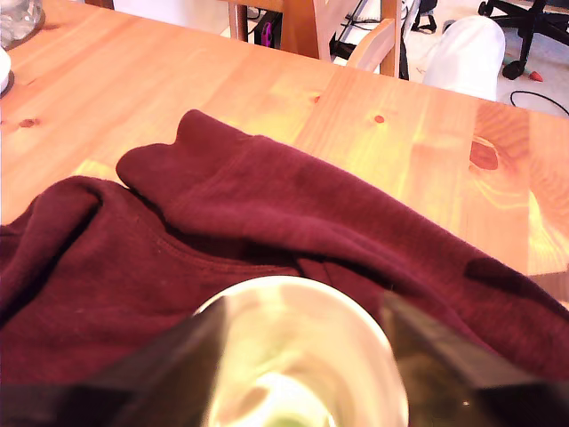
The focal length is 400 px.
- pixel (108, 236) depth estimate: 10 inches
- pixel (100, 290) distance to camera: 9 inches
- larger camera distance pixel (173, 298) or pixel (358, 128): pixel (358, 128)
- depth to pixel (292, 138): 13 inches
- pixel (500, 112) depth: 15 inches
